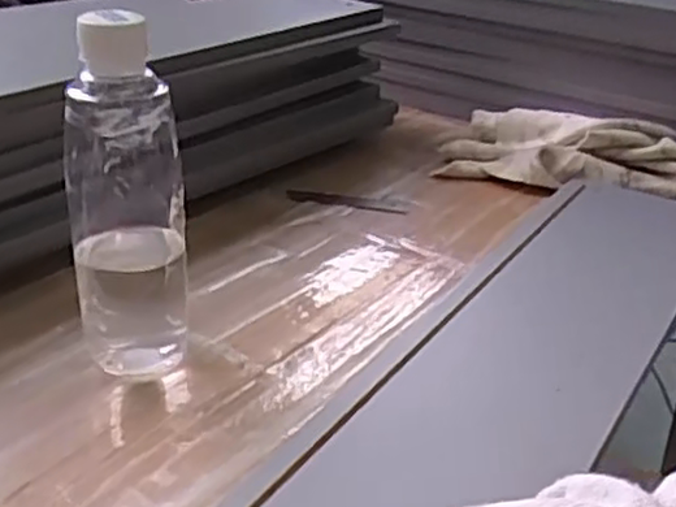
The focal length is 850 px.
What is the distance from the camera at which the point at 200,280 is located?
22.68 inches

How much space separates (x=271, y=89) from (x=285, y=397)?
34.2 cm

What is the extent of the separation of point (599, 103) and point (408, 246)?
304mm

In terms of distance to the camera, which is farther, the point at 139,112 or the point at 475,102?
the point at 475,102

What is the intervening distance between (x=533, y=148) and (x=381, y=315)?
0.281 metres

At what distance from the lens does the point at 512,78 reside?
0.881 metres

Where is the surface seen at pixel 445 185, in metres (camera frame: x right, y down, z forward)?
(0.094, -0.060, 0.746)

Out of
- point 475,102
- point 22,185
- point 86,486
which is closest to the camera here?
point 86,486

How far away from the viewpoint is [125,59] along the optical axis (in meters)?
0.414

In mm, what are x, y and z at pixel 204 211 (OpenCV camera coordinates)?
(-104, -33, 671)

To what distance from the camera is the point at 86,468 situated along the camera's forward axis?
0.416m

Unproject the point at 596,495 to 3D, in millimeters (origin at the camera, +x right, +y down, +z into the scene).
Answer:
(80, 75, 262)

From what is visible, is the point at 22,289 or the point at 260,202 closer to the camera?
the point at 22,289

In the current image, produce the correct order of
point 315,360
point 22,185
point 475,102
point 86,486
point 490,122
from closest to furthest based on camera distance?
1. point 86,486
2. point 315,360
3. point 22,185
4. point 490,122
5. point 475,102

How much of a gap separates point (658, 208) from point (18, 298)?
1.620 feet

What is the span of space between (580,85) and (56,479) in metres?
0.623

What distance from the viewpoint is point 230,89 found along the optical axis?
688 mm

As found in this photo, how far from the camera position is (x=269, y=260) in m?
0.611

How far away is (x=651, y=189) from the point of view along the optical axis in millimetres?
718

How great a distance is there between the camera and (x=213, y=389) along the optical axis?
0.472m

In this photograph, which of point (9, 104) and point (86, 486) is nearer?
point (86, 486)

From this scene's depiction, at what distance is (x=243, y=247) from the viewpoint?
2.068 ft

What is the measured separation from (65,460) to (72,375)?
0.069 m
